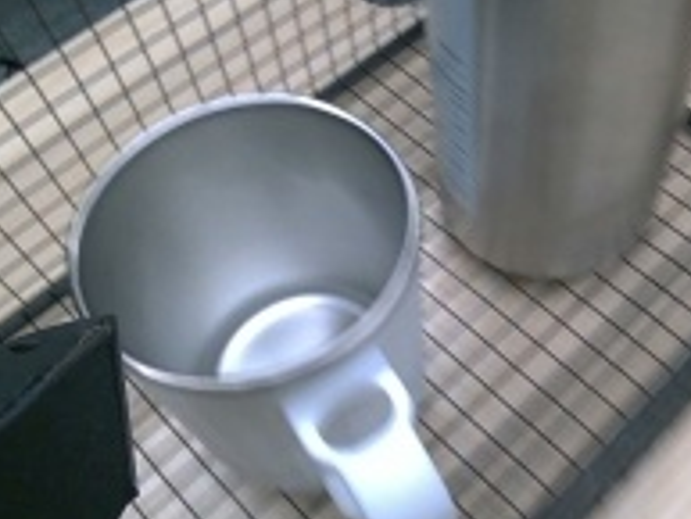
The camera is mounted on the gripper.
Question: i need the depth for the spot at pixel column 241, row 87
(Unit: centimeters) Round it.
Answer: roughly 37 cm

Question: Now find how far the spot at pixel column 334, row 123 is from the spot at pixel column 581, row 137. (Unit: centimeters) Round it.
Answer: roughly 7 cm

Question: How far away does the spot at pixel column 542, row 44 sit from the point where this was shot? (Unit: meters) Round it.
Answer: roughly 0.20 m

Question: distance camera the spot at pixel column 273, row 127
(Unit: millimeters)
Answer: roughly 232 mm

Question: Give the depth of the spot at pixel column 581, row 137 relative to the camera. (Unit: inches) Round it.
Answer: roughly 9 in

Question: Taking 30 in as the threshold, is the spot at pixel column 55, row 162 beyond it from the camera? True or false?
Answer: false

